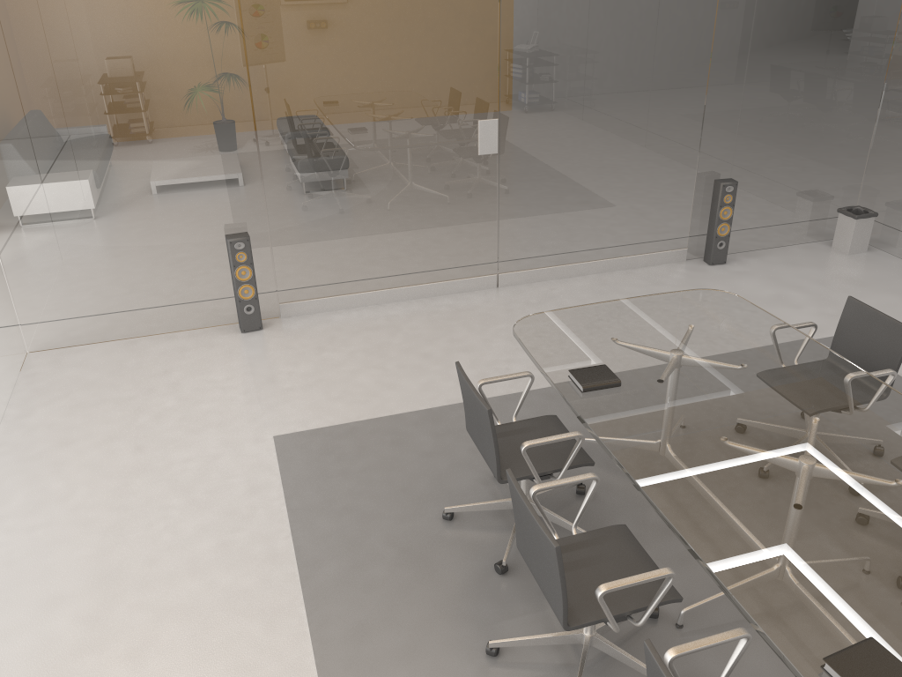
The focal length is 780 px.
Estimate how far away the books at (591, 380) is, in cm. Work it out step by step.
Edges: (572, 382), (615, 374)
Real span ≈ 19.7 cm
Span in pixels = sqrt((615 - 572)^2 + (382 - 374)^2) = 44 px
Distance = focal length * real span / span in pixels = 780 * 19.7 / 44 = 349.2 cm
